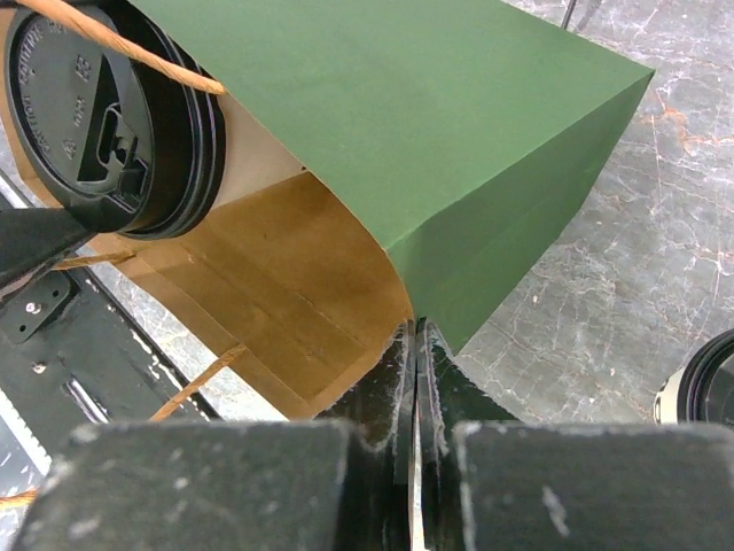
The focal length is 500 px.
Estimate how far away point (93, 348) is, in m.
0.418
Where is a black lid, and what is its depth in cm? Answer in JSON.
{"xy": [123, 137], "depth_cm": 15.9}
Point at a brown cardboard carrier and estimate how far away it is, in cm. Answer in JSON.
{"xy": [295, 292], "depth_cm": 24.3}
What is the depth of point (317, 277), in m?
0.255
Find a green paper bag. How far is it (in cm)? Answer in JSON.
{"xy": [451, 109], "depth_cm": 16.8}
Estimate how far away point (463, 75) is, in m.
0.187
